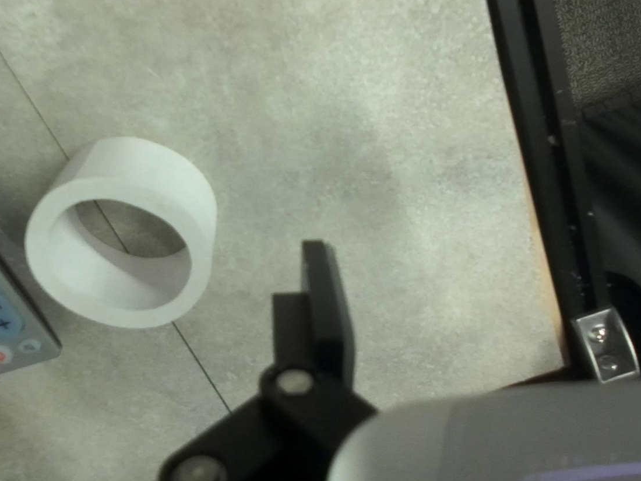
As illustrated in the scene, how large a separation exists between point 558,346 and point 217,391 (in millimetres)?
167

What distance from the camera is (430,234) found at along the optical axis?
273 millimetres

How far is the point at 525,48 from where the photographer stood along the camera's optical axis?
0.788 ft

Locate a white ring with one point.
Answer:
[197,206]

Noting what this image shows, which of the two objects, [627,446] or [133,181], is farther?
[133,181]

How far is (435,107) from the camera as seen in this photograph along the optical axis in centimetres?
24.7

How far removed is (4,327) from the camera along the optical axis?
0.253 metres

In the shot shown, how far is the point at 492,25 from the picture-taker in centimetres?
23.4

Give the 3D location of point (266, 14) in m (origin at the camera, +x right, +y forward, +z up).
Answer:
(-0.019, 0.224, 0.080)

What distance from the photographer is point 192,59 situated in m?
0.229

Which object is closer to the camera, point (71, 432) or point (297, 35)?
point (297, 35)

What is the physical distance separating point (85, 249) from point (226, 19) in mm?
104

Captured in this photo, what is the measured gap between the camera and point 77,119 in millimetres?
235

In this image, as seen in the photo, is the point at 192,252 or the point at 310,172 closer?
the point at 192,252

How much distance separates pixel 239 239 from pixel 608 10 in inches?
41.13

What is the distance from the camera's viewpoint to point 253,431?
4.15 inches

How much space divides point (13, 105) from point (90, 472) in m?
0.199

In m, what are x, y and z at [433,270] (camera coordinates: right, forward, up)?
(0.050, 0.283, -0.014)
